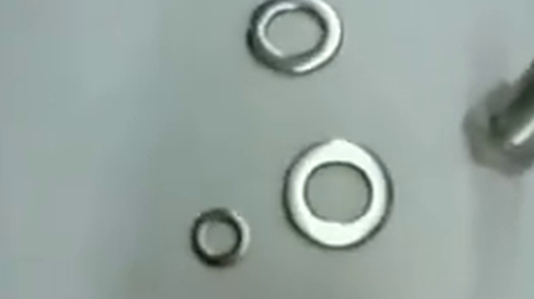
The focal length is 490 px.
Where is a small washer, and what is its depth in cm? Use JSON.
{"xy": [286, 5], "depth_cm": 17.8}
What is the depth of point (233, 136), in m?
0.17
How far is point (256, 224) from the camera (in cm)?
15.7
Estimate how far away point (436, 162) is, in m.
0.16
